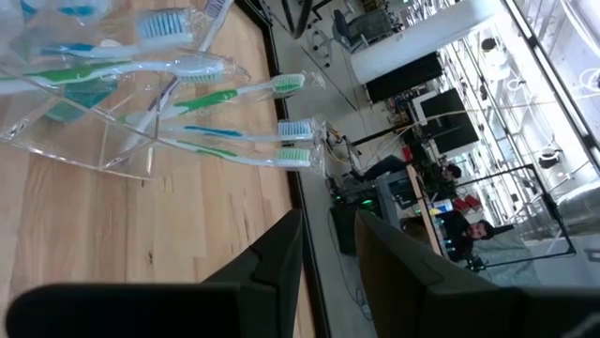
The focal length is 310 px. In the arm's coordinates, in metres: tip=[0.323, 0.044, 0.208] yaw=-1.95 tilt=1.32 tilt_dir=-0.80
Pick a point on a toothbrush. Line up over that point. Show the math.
Toothbrush: at (163, 26)
Going straight down, the gripper lands at: (26, 318)
Gap right in the image ≈ -0.066 m, ignoring height (the point only appears right of the landing spot because of the viewpoint)
Gap up in the image ≈ 0.091 m
Image right, in the arm's axes = (cos(yaw), sin(yaw)) = (cos(-1.95), sin(-1.95)) = (-0.370, -0.929)
Image up, in the arm's axes = (-sin(yaw), cos(yaw)) = (0.929, -0.370)
Move = gap right × image right + gap up × image up = -0.066 × (-0.370, -0.929) + 0.091 × (0.929, -0.370) = (0.109, 0.028) m
Target = tip + move = (0.323, 0.044) + (0.109, 0.028) = (0.432, 0.072) m
Distance to move = √(0.109² + 0.028²) = 0.113 m
Lined up before moving (within 0.02 m)? 0.113 ≥ 0.02, so no
